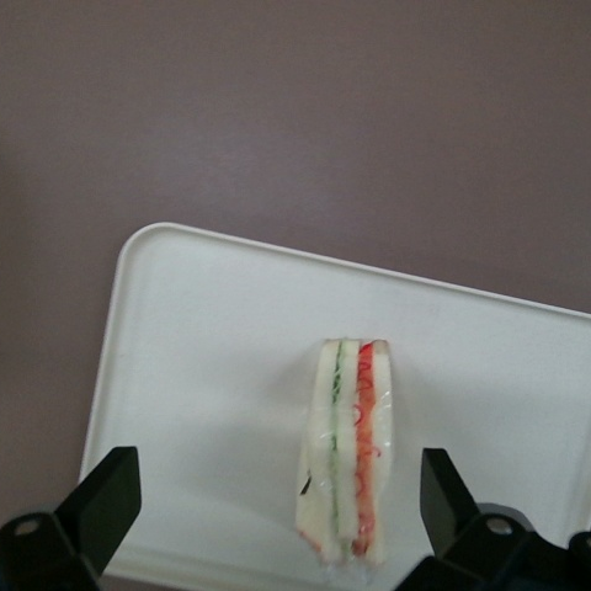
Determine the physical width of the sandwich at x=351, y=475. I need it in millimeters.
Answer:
About 57 mm.
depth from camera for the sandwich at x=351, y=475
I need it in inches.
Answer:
About 11 in.
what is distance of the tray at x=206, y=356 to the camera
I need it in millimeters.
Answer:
About 355 mm.
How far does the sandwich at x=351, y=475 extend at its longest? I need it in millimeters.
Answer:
About 145 mm.
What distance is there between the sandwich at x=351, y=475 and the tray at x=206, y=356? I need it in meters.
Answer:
About 0.14 m.
